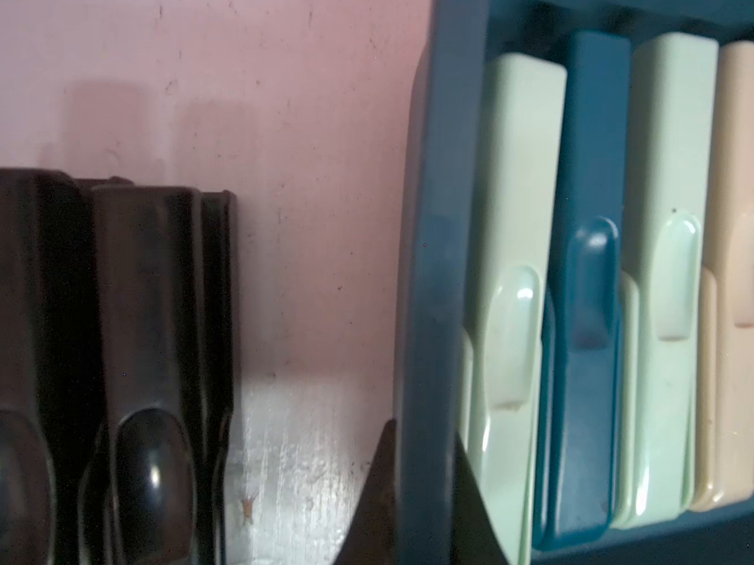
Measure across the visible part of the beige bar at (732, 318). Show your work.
Actual size ≈ 14.2 cm
Endpoints: (724, 504), (746, 42)
Size in pixels = sqrt((746 - 724)^2 + (504 - 42)^2) = 463 px
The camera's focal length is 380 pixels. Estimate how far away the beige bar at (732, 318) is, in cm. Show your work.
Distance = focal length * actual size / size in pixels = 380 * 14.2 / 463 = 11.7 cm
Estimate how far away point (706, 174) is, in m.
0.118
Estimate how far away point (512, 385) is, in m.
0.104
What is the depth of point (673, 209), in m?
0.116
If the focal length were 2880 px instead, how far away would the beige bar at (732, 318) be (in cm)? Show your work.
Distance = focal length * actual size / size in pixels = 2880 * 14.2 / 463 = 88.3 cm
